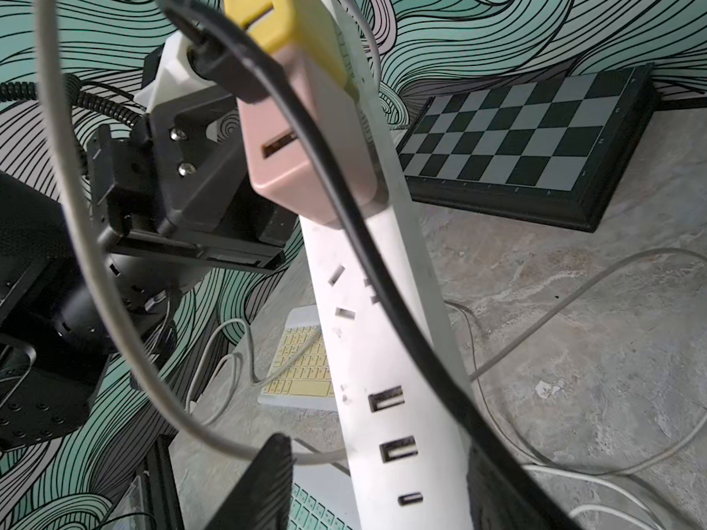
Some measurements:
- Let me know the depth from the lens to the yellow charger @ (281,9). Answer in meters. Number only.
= 0.114
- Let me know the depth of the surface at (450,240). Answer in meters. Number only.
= 0.514
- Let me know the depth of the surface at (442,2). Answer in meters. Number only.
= 0.494
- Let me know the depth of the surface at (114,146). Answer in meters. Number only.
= 0.193
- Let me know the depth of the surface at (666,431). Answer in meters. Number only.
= 0.270
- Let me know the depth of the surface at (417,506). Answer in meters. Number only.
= 0.117
